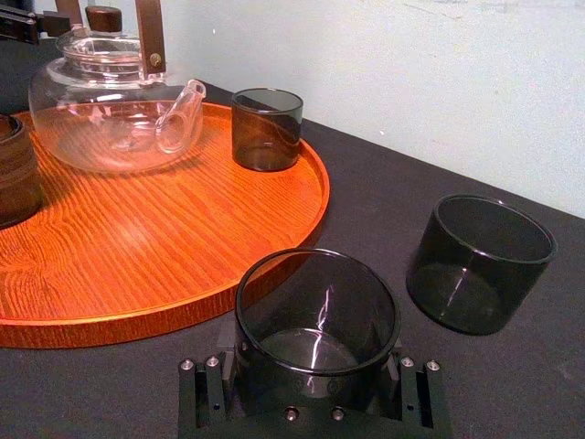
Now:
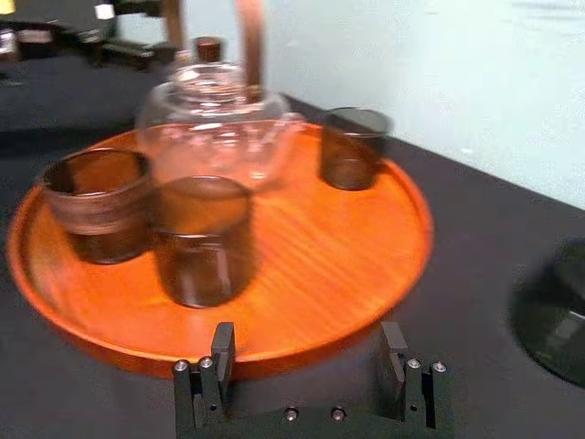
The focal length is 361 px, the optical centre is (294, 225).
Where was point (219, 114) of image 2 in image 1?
[118, 85]
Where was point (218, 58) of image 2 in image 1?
[116, 28]
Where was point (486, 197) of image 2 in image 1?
[398, 172]
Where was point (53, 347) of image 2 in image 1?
out of view
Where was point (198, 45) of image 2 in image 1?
[90, 13]
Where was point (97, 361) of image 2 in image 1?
out of view
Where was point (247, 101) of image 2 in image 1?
[147, 71]
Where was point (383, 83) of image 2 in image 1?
[302, 69]
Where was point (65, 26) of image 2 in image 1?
out of view
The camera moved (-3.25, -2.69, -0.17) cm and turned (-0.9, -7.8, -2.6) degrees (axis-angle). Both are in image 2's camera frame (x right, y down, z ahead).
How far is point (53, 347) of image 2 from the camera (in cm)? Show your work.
In image 1: out of view, so can't triangulate
Depth by eye: about 20.7 cm
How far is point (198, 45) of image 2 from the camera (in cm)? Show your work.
In image 1: (90, 13)
Lens distortion: small
Corrected for the turn = (90, 13) rotated by (0.9, 7.8, 2.6) degrees = (158, 11)
Shift in x = 158 - 198 = -40 px
Pixels from centre = 158 - 294 = -136 px
Depth = (focal length * move right - pixels from centre * move ahead) / shift = (361 * (-3.25) - (-136) * (-0.17)) / (-40) = (-1173.25 - 23.12) / (-40) = -1196.37 / (-40) = 29.9 cm
